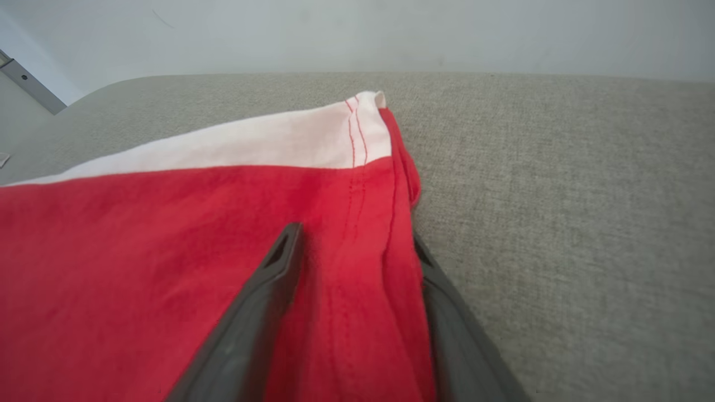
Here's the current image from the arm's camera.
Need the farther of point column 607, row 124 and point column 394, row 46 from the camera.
Point column 394, row 46.

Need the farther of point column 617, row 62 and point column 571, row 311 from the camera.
Point column 617, row 62.

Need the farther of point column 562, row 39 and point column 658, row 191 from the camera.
Point column 562, row 39.

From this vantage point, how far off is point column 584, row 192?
10.6 centimetres.

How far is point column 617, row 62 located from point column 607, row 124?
16.7 centimetres.

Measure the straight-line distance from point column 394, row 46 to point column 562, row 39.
15.2 centimetres.

